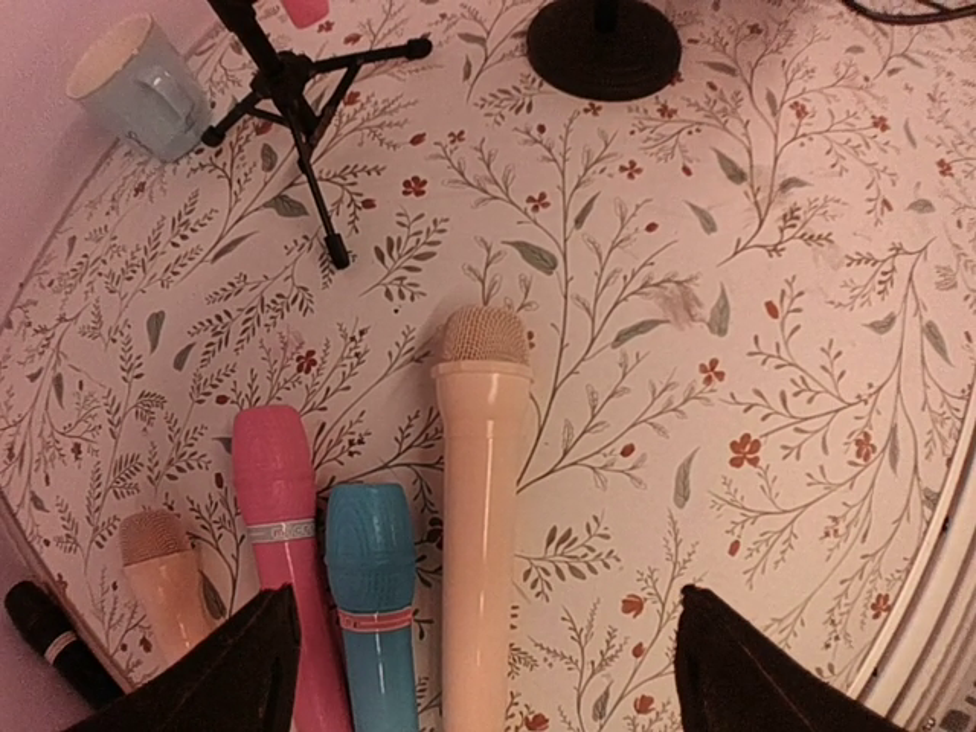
Prompt: Which is farther from the robot gripper's fingertips: the long cream microphone located at (482, 374), or the short beige microphone located at (160, 565)? Format: JSON
Response: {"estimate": "short beige microphone"}

Prompt: Would you say the pink plastic microphone located at (272, 456) or the pale blue mug is farther from the gripper's fingertips? Format: JSON
Response: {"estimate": "pale blue mug"}

Prompt: Which is it in the photo: is the pale blue mug up or down from the blue plastic microphone located at (371, 560)? Format: JSON
Response: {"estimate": "up"}

Prompt: quick one: does the blue plastic microphone located at (371, 560) have to move left or right to line up with the gripper? Format: JSON
Response: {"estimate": "right"}

